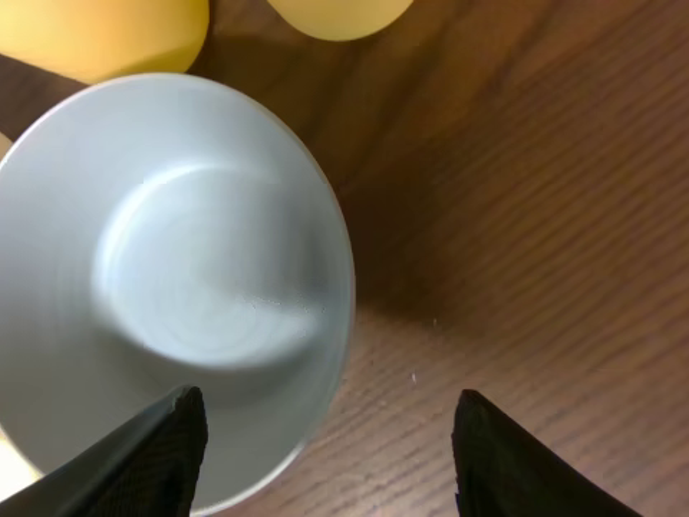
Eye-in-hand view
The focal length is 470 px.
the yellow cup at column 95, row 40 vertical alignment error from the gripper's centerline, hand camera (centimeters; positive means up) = 7.2
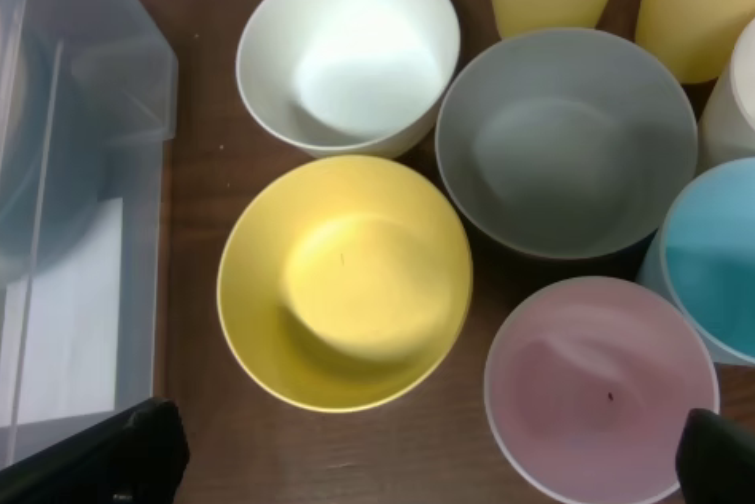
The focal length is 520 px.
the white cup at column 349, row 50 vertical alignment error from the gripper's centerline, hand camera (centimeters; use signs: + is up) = 5.5
